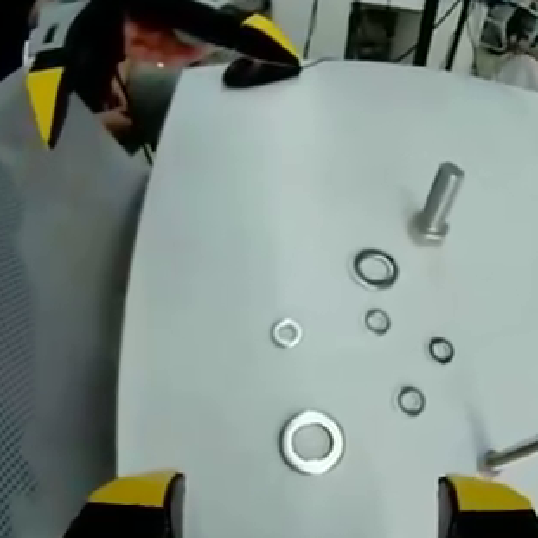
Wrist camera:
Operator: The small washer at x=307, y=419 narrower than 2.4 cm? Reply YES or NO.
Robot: NO
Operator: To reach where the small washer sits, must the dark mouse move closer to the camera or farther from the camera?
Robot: closer
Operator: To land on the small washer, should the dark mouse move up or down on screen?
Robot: down
